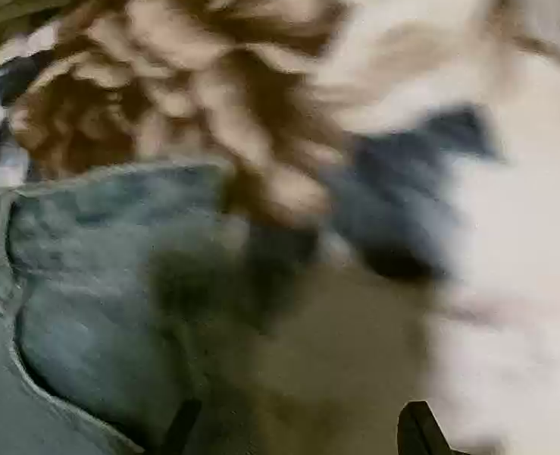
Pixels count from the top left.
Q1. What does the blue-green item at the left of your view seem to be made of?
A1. Denim fabric

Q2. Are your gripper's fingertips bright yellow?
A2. No, the fingertips I can see are black.

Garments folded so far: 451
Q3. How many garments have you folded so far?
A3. 451 garments

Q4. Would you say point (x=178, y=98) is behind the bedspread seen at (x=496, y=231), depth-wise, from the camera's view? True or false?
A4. True

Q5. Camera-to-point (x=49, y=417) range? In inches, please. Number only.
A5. 7.0

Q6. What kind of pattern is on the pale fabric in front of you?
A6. It has a large floral pattern with brown petals and dark blue-grey leaf-like shapes.

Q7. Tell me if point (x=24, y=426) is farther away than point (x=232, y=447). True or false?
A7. True

